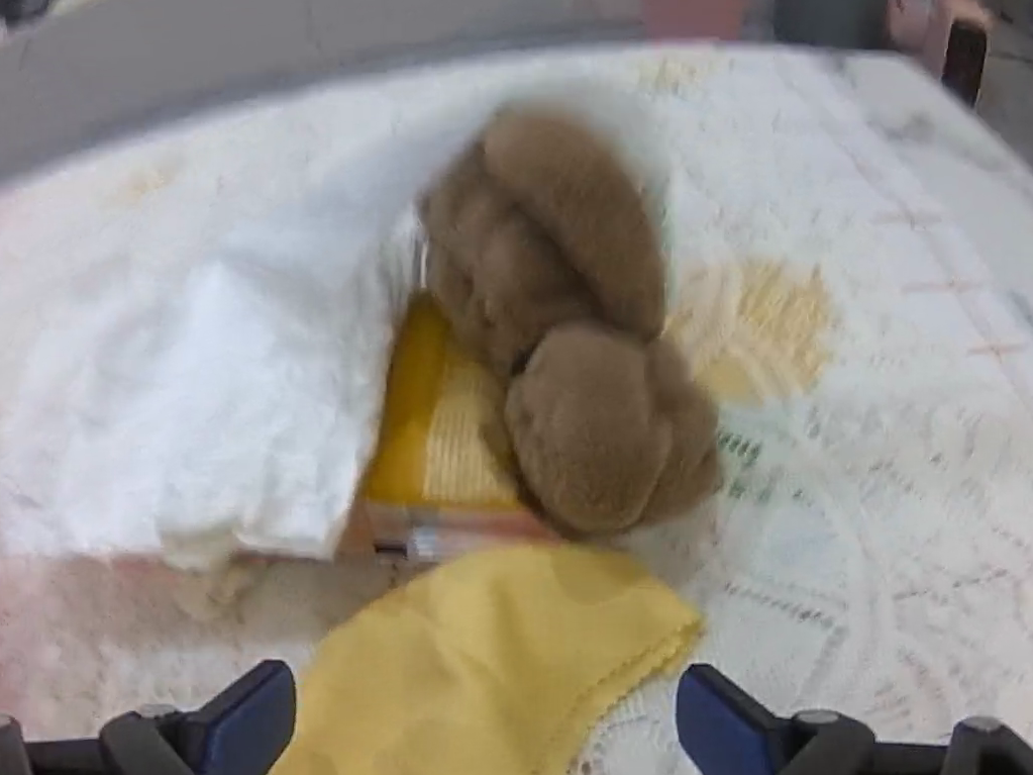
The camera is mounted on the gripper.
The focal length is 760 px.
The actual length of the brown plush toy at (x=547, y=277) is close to 104 millimeters.
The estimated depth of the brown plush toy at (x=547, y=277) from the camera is 176 millimeters.
